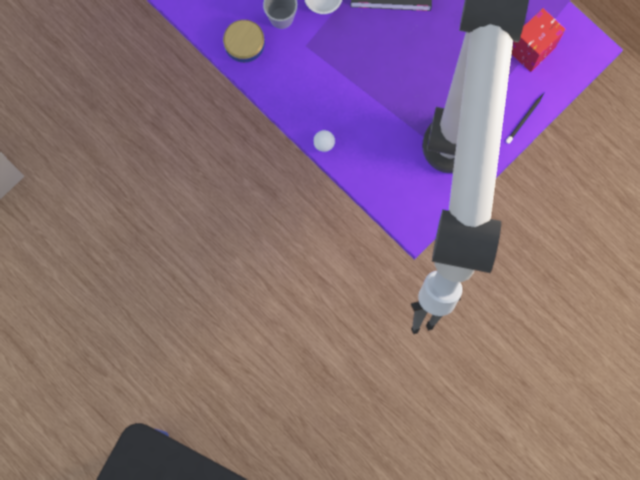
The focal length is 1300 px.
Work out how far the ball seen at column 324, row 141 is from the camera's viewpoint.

2.63 m

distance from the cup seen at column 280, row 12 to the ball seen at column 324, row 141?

0.30 m

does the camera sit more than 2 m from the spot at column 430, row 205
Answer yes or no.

yes

